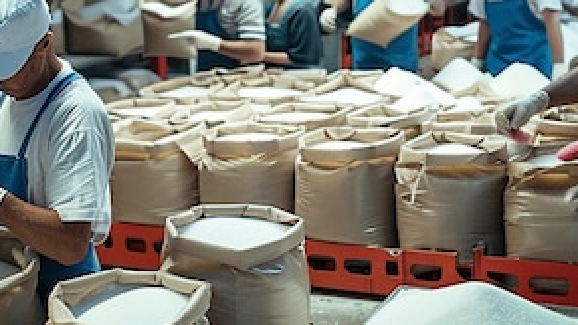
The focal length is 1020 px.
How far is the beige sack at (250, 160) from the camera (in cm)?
307.0
